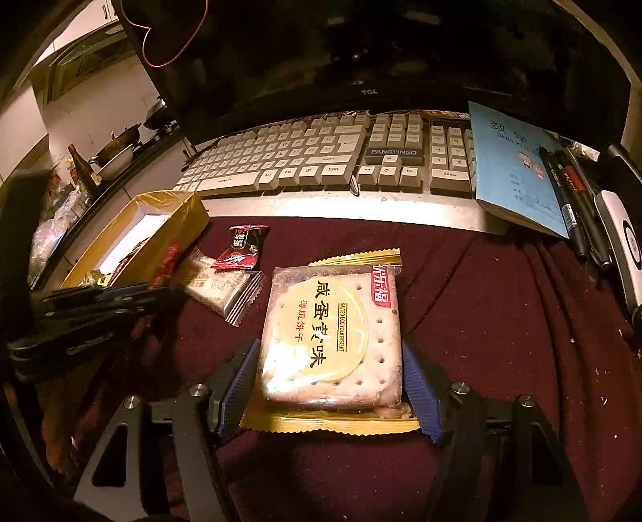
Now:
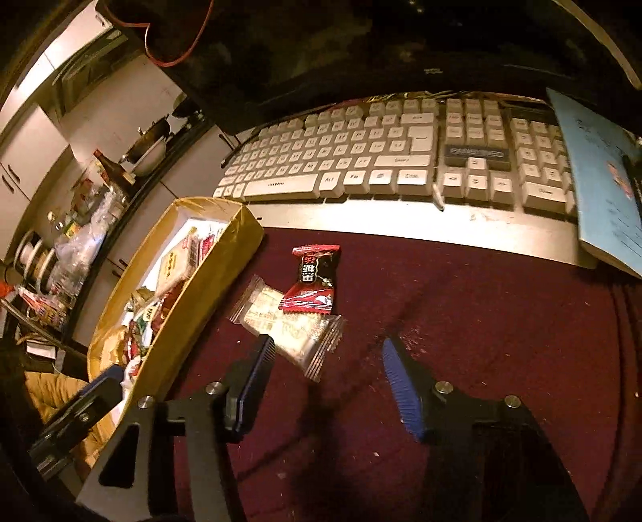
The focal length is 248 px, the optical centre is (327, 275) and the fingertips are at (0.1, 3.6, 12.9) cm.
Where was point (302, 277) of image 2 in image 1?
[233, 243]
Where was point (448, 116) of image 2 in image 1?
[374, 126]
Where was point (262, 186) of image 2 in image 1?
[213, 183]
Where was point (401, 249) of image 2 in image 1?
[320, 223]
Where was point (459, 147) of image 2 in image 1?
[379, 149]
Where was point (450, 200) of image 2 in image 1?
[365, 187]
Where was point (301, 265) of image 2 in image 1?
[234, 235]
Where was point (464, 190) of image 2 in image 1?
[376, 177]
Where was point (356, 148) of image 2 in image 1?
[294, 152]
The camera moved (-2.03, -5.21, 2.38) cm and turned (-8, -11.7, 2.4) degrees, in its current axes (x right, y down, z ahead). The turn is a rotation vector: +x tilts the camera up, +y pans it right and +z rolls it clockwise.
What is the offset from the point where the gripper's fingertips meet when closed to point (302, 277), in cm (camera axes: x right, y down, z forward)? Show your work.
Same point in image 1: (233, 243)
Lens distortion: small
Corrected for the turn = (233, 243) rotated by (8, 11.7, -2.4) degrees = (284, 212)
Parallax in y = 212 - 277 = -65 px
Pixels from centre = 212 - 275 = -63 px
Depth = (focal length · move down - pixels from centre · move ahead) / parallax = (248 · (-5.21) - (-63) · 2.38) / (-65) = (-1292.08 - (-149.94)) / (-65) = -1142.14 / (-65) = 17.6 cm
Right of the camera = (x - centre x) · depth / focal length = (302 - 327) · 17.6 / 248 = -1.8 cm
Down from the camera = (y - centre y) · depth / focal length = (277 - 275) · 17.6 / 248 = 0.1 cm
Offset = (right, down, depth) - fingertips = (-1.8, 0.1, 17.6) - (0.1, 3.6, 12.9) = (-1.9, -3.5, 4.7) cm
Between the fingers? no
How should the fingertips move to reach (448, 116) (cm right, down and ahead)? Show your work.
Same point in image 1: (374, 126)
Lens distortion: too large to triangulate
Depth by eye ≈ 16.8 cm
Right of the camera ≈ 10.8 cm
Down from the camera ≈ -14.3 cm
Offset = (right, down, depth) - fingertips = (10.8, -14.3, 16.8) - (0.1, 3.6, 12.9) = (10.7, -17.9, 3.9) cm
Between the fingers? no
